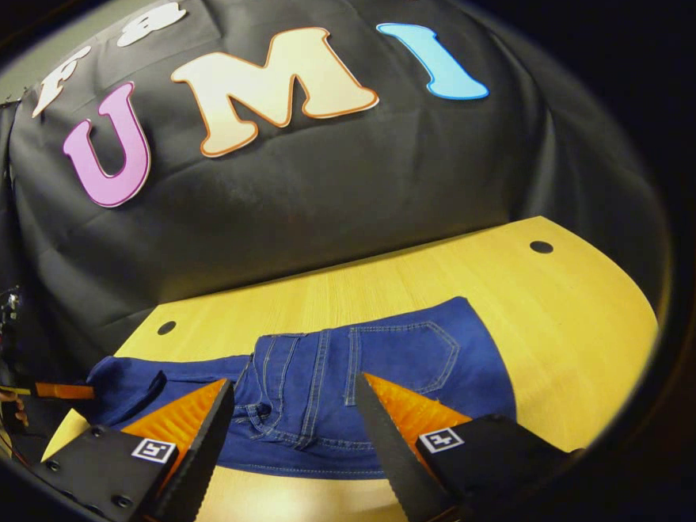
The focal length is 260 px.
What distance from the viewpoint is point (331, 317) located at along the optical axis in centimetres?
42.2

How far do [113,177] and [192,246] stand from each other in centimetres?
29.5

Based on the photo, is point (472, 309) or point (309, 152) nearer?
point (472, 309)

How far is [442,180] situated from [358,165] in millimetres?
183

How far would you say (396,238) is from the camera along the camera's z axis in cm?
54.7

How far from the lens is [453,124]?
43.6cm

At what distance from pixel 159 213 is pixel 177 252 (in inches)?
4.65

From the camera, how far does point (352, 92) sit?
0.399 m

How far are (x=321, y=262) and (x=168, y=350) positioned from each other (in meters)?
0.409

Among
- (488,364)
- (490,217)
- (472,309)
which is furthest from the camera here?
(490,217)

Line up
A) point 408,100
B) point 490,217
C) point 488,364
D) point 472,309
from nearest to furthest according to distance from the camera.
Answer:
point 488,364
point 472,309
point 408,100
point 490,217

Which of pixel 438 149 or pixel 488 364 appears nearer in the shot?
pixel 488 364

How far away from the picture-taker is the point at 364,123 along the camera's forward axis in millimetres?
428

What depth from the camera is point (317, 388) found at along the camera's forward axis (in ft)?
0.798

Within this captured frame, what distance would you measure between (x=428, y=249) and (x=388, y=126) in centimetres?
30.2

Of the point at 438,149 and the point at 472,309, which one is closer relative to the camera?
the point at 472,309

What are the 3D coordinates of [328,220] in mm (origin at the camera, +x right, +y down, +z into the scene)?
(-39, -94, 512)

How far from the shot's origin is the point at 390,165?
1.543ft

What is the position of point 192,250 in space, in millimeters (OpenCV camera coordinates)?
(-355, -32, 504)

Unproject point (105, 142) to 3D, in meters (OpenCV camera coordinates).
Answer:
(-0.529, -0.341, 0.314)

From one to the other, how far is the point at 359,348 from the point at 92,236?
2.436 feet

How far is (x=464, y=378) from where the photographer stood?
21.3 cm

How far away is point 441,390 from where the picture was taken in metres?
0.208
